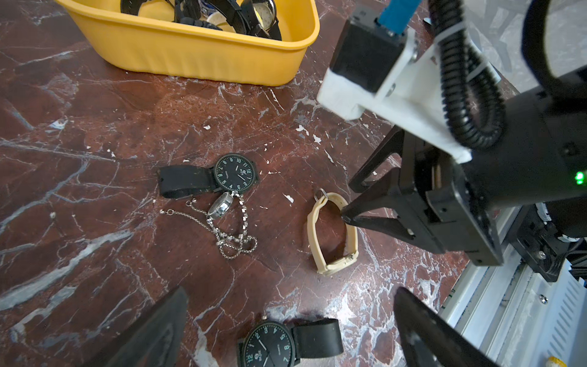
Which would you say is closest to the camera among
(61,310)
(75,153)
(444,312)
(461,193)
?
(461,193)

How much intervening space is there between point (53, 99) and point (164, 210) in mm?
145

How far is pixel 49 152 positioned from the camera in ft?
0.57

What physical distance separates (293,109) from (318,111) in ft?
0.12

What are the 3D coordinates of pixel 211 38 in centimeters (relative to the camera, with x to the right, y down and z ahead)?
(-7.4, -12.2, 18.7)

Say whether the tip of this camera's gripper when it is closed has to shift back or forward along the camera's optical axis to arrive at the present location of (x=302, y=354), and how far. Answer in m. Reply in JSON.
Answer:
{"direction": "forward", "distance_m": 0.064}

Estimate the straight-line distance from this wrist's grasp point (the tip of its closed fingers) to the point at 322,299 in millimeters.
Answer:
111

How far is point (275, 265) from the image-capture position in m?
0.19

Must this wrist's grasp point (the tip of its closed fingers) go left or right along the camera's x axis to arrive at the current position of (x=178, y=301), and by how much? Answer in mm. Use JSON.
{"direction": "left", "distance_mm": 48}

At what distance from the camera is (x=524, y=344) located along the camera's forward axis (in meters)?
0.22

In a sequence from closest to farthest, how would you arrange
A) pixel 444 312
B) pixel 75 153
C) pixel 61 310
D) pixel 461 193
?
pixel 461 193 → pixel 61 310 → pixel 75 153 → pixel 444 312

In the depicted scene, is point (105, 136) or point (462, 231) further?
point (105, 136)

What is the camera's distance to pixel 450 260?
0.24 meters

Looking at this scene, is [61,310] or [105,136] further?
[105,136]

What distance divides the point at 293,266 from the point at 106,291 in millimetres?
145

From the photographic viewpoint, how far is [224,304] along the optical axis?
0.554ft

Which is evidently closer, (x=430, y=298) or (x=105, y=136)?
(x=105, y=136)

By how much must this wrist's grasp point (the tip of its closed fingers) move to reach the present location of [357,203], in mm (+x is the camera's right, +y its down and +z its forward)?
(53, -34, 73)

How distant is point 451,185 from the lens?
0.10 metres

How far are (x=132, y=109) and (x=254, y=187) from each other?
14.3 centimetres

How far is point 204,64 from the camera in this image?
8.45 inches

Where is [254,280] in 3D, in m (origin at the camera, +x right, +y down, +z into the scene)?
(-0.033, 0.081, 0.181)

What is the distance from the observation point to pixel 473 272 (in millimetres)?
246

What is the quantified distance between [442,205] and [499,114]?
0.05 meters

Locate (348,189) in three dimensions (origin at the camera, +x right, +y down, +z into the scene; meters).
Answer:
(0.066, 0.008, 0.242)

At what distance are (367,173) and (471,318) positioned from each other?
0.19 metres

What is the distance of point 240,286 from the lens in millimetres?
176
